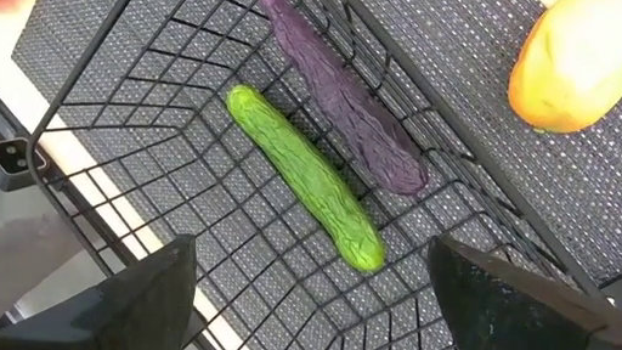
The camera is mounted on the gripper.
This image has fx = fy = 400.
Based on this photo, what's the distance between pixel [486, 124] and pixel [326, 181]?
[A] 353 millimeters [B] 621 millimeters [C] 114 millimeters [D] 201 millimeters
C
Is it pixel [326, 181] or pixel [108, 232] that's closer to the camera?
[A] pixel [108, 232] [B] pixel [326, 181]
B
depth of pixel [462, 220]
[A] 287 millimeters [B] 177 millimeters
A
